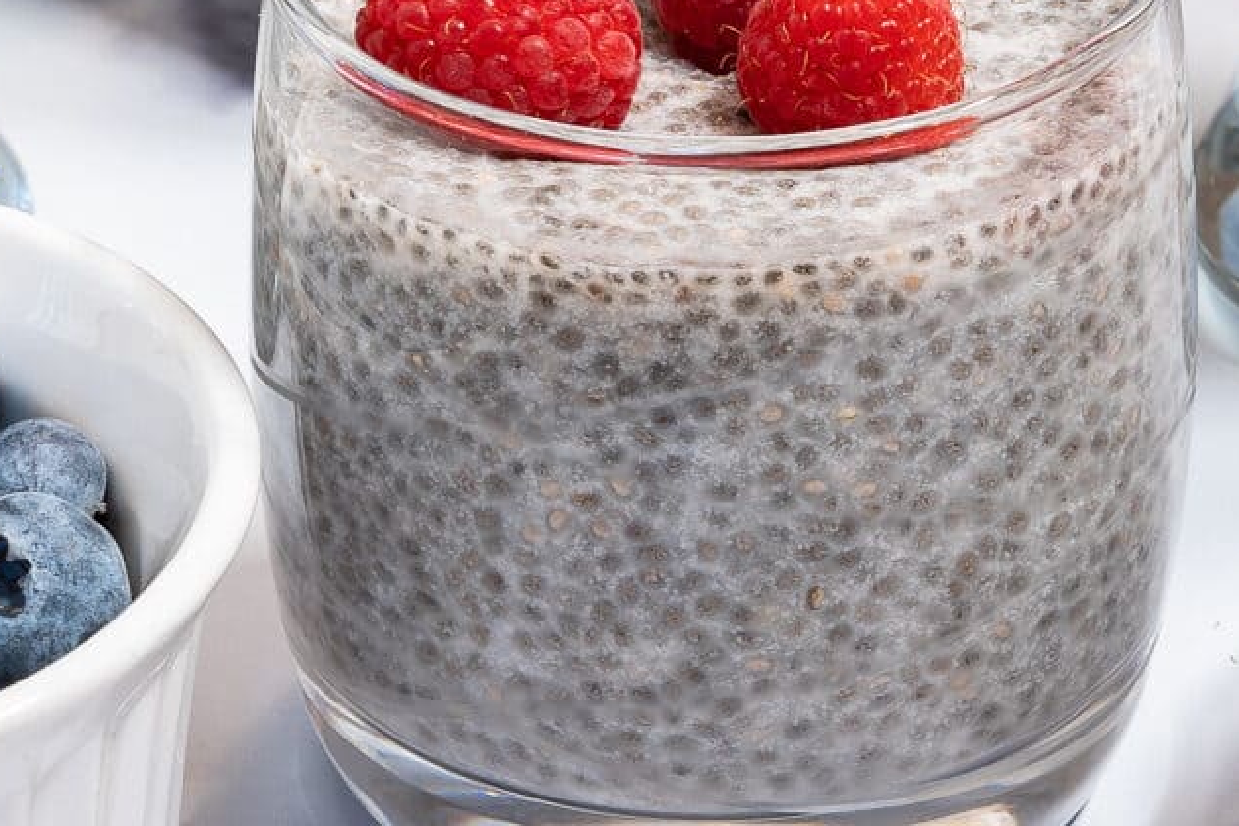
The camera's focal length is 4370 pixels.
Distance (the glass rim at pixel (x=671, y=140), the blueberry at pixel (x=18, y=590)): 0.062 m
